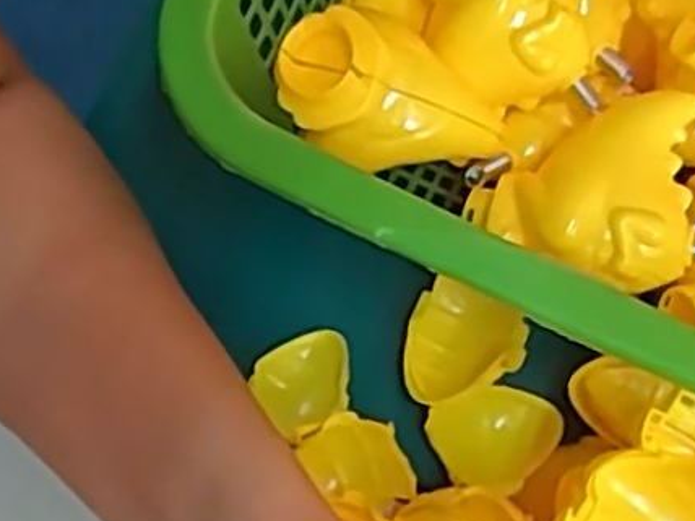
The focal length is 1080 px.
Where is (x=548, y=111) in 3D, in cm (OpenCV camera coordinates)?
(6.5, -4.8, 35.4)

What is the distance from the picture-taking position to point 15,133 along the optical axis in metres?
0.340

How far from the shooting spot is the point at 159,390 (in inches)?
11.43

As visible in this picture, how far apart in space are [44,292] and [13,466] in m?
0.090

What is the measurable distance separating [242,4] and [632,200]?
13.2 centimetres

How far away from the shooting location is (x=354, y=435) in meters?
0.353

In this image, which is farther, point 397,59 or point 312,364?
point 312,364

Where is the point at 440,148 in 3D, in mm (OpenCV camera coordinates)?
(29, -34, 337)

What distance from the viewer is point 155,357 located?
297 mm

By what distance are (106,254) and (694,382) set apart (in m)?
0.168

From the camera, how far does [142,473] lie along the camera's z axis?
28.1 centimetres

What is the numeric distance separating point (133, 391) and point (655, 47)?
0.210 metres

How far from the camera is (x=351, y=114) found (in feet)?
1.038

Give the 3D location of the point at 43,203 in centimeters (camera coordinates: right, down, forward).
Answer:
(-9.1, -1.7, 32.2)

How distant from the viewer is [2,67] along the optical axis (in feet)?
1.156

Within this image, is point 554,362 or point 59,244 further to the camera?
point 554,362

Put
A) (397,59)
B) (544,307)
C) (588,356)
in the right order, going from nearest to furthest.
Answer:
(544,307), (397,59), (588,356)

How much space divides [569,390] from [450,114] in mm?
108

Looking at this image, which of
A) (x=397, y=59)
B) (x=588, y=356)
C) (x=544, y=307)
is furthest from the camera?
(x=588, y=356)

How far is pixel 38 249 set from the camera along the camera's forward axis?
12.39 inches

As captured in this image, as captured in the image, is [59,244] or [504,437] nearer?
[59,244]

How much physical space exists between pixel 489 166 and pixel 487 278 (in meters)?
0.071

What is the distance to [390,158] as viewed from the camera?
0.329 meters
